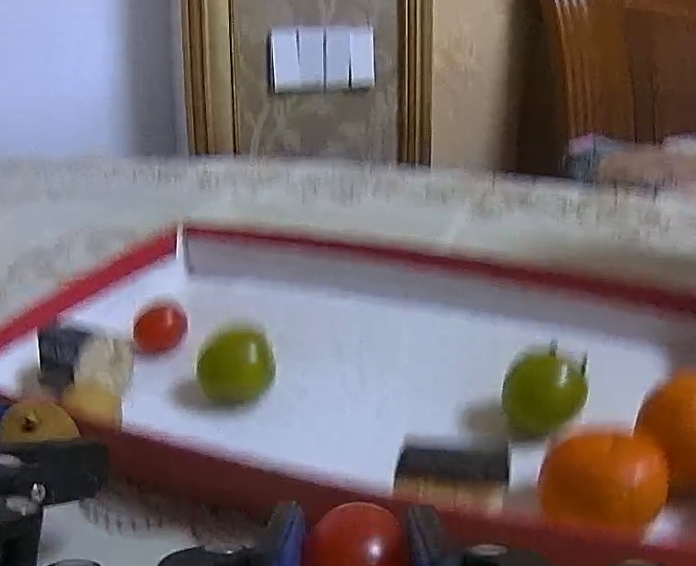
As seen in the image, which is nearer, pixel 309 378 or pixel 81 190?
pixel 309 378

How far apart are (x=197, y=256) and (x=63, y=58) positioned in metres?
0.720

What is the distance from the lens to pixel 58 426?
0.613 ft

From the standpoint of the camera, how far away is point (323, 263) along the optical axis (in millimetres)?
390

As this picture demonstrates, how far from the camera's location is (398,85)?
44.02 inches

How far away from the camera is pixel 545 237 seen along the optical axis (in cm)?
49.7

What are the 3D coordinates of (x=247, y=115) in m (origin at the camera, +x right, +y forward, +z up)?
(-0.153, 1.024, 0.258)

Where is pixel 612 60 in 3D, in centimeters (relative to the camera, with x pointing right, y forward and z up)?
(50.7, 121.1, 44.0)

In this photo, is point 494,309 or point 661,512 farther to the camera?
point 494,309

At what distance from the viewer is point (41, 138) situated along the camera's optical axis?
97.4 centimetres

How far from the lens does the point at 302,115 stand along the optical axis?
3.488 ft

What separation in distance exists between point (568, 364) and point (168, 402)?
0.172 m

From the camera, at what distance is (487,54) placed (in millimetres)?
1212

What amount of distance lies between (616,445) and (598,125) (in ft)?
3.676

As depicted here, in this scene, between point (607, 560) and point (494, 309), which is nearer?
point (607, 560)

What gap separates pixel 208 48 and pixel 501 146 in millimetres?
603

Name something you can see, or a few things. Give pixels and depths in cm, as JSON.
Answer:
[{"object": "fruit", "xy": [38, 425], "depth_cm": 18.3}, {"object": "red tomato", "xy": [353, 560], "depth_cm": 12.4}]

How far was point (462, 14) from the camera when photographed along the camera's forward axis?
116.2 centimetres
